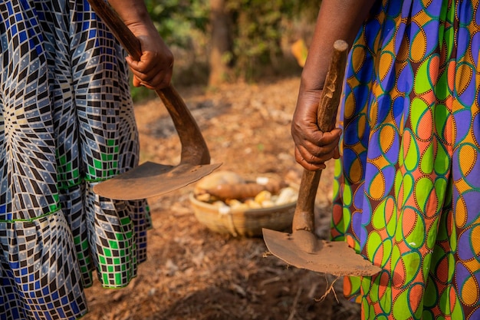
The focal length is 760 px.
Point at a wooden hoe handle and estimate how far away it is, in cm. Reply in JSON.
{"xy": [324, 126], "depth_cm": 108.4}
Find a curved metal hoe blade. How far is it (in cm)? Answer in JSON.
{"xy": [152, 180], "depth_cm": 125.9}
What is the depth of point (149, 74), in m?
1.197
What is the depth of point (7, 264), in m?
1.166
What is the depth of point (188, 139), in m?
1.351
